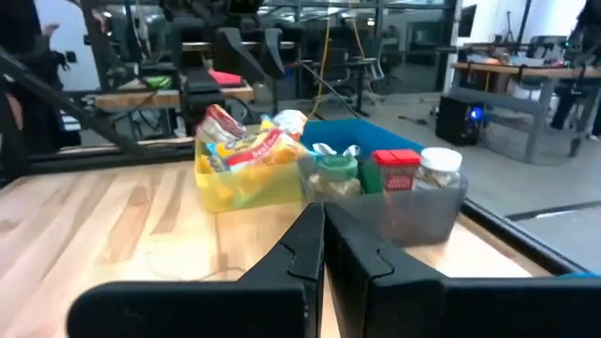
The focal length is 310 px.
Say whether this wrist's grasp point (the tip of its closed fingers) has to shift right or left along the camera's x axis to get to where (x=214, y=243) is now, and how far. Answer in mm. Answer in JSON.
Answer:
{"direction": "left", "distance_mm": 119}

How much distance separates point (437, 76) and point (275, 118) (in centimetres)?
520.1

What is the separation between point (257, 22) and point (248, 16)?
0.014 m

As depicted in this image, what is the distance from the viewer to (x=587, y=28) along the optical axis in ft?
8.550

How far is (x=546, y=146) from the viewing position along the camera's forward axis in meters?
2.923

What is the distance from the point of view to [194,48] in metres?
0.378

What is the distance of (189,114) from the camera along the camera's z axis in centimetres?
61.4

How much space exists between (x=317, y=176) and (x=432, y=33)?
5.357 metres

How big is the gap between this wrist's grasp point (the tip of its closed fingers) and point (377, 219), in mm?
251

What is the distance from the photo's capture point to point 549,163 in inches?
110.92

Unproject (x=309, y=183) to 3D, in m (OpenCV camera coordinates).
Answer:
(0.012, 0.020, 0.363)

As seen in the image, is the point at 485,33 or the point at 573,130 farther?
the point at 485,33

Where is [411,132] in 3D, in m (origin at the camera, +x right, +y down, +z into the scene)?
(1.364, -0.407, 3.687)

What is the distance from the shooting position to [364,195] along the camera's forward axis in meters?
0.330

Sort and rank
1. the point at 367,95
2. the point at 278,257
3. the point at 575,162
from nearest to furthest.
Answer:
the point at 278,257 < the point at 575,162 < the point at 367,95

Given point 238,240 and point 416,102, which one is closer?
point 238,240

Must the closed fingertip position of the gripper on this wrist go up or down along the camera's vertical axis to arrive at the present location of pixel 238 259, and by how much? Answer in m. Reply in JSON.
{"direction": "down", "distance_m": 0.092}

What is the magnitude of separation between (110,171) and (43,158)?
0.484 ft

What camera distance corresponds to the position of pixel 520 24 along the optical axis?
3.403 m

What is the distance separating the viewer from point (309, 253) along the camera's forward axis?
2.66 inches

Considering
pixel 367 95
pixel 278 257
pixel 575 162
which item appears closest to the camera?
pixel 278 257

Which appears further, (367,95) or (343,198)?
(367,95)

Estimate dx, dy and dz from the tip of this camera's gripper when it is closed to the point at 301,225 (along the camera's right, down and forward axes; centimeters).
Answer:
(-1.0, -0.2, -2.5)

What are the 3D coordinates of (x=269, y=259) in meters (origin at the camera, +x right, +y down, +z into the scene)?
(-0.006, 0.020, 0.065)

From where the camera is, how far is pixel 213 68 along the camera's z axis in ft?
1.398

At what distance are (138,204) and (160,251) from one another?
0.147 m

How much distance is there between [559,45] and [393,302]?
3727mm
